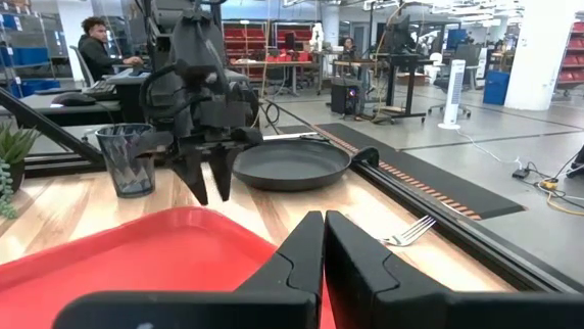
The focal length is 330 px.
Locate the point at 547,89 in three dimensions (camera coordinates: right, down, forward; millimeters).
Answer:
(3655, -1073, 4712)

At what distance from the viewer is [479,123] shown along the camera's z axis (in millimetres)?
4664

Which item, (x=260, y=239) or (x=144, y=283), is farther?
(x=260, y=239)

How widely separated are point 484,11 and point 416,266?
565.1cm

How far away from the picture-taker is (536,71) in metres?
4.724

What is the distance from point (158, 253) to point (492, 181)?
302.0 centimetres

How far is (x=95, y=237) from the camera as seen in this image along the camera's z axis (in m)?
0.418

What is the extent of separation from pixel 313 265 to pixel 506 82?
20.758 feet

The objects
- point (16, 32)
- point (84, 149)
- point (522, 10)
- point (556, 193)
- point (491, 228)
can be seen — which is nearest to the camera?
point (84, 149)

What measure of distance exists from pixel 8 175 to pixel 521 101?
5.936m

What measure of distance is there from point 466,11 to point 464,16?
0.236ft

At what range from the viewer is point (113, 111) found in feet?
3.459

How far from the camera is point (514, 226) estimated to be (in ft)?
6.873

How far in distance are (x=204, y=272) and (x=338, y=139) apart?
361.1 cm

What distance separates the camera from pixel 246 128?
47.4cm

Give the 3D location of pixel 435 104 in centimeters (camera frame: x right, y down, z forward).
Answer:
(228.4, -95.0, 528.2)

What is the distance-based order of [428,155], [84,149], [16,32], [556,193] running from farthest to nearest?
[16,32], [428,155], [556,193], [84,149]

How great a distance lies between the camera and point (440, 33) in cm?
470.6

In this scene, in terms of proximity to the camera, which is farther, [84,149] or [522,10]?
[522,10]

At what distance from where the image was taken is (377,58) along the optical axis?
4.463 metres

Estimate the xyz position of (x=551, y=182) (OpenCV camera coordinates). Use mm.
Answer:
(2149, 148, 2712)

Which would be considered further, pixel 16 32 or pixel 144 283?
pixel 16 32

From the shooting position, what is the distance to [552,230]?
6.723ft
